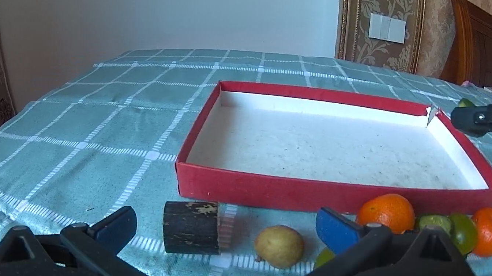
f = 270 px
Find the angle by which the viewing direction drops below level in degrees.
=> 30
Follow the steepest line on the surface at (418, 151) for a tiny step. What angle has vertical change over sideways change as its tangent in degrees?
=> 2
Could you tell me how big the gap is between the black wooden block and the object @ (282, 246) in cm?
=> 2.1
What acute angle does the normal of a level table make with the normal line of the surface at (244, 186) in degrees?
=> 83
